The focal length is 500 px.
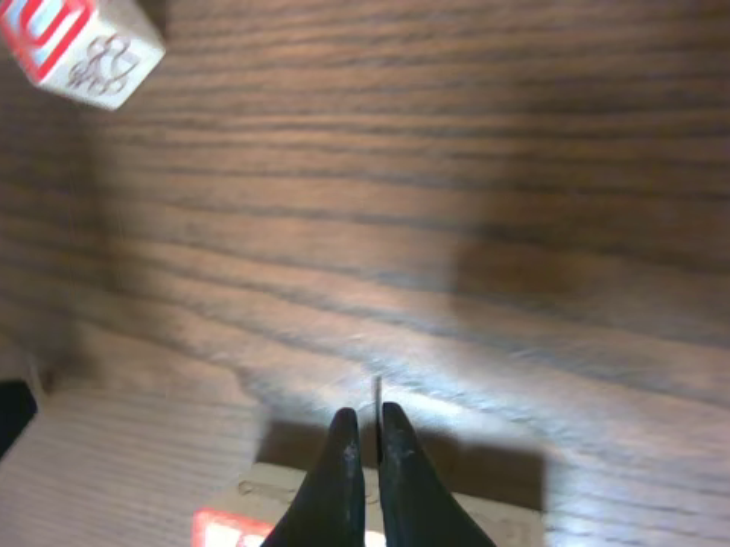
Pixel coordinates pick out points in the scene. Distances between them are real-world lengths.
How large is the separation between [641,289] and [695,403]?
30mm

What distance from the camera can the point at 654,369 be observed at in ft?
0.404

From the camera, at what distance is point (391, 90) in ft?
0.461

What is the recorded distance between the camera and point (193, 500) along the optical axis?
0.169m

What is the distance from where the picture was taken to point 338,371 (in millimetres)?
150

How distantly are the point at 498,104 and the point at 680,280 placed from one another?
6.3cm

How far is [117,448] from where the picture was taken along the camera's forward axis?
0.586 ft

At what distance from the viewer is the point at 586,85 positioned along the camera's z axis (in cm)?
12.5

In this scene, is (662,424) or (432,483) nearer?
(432,483)

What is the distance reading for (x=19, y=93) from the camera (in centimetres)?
18.6

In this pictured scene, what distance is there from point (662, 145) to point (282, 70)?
0.107 meters

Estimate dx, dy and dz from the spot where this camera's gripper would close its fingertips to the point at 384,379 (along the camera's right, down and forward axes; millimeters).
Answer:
(8, -3, 50)

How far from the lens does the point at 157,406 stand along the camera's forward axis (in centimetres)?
17.2

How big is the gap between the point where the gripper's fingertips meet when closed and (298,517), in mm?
36

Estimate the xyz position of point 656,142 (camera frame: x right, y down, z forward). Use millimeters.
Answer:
(71, -32, 121)

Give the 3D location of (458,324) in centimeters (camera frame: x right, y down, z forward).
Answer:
(2.6, 1.4, 13.8)

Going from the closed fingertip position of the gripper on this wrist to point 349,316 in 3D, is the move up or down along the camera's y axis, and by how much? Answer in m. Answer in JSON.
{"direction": "up", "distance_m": 0.021}

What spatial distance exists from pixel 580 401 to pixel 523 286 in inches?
1.30

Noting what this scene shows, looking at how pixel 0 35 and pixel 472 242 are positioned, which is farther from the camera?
pixel 0 35

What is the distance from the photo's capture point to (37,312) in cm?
18.8

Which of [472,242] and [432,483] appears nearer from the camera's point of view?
[432,483]

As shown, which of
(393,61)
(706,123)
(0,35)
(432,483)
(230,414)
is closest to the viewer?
(432,483)

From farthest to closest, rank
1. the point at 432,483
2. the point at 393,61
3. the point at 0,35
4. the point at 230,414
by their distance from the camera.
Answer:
the point at 0,35 → the point at 230,414 → the point at 393,61 → the point at 432,483

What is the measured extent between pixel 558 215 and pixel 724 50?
0.169ft

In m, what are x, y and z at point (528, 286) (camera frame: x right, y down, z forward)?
(0.043, 0.003, 0.132)

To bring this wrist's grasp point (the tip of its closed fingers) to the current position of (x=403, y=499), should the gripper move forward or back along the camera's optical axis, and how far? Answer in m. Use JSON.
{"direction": "back", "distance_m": 0.032}

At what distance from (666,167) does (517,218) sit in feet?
0.120
